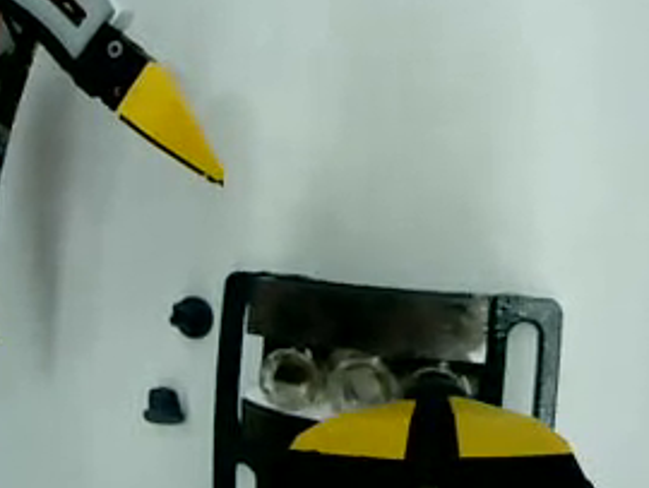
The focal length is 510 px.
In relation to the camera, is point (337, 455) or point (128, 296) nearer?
point (337, 455)

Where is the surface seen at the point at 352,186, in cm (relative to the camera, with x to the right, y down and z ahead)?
(1.2, -2.4, 21.4)

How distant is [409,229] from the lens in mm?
205

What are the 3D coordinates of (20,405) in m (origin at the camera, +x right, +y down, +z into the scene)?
(-0.181, 0.100, 0.252)

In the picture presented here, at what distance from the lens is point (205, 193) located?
232 millimetres

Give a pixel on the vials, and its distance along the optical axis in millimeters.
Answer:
(359, 381), 151 millimeters

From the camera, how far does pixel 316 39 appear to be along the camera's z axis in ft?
0.749

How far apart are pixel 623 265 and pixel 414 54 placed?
0.426ft

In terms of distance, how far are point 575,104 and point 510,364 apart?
112 mm

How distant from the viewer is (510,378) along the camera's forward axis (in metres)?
0.184

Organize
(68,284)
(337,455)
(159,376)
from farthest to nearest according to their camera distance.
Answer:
(68,284) → (159,376) → (337,455)

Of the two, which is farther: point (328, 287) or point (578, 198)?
point (578, 198)

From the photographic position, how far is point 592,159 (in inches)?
7.36

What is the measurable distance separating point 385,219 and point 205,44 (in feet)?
0.437

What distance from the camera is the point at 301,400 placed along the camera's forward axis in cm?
15.7

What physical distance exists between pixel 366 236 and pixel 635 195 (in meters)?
0.114

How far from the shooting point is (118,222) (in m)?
0.244

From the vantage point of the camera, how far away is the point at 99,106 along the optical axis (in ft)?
0.854
